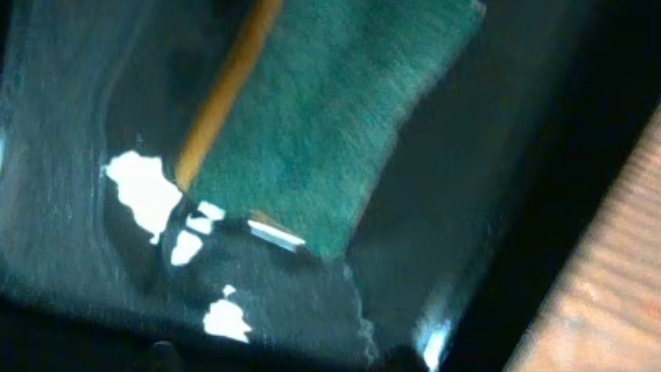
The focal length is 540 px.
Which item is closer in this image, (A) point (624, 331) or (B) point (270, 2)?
(B) point (270, 2)

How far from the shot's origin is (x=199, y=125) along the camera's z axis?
0.156 m

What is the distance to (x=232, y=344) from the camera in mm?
205

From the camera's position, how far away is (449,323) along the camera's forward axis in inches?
8.38

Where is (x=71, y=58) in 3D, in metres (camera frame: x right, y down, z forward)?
(-0.081, -0.040, 0.160)

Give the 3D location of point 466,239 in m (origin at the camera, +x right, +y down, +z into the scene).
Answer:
(0.050, 0.020, 0.205)

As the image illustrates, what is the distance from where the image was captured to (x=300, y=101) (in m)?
0.150

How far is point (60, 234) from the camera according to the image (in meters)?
0.180

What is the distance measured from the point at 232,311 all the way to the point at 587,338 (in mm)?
150

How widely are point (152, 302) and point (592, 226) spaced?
150 millimetres

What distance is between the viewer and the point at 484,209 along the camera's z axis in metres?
0.201

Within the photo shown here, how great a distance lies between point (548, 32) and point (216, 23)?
0.108 meters

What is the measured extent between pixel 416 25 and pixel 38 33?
0.113 metres

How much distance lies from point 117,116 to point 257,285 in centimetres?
7.9

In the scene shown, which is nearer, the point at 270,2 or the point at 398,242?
the point at 270,2

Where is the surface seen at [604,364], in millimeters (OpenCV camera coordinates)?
(118, 77, 242)

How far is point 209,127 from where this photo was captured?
0.504ft

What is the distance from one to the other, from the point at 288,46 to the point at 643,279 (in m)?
0.177

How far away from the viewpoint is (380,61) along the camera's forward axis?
5.84 inches

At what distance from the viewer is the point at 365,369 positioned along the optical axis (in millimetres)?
218
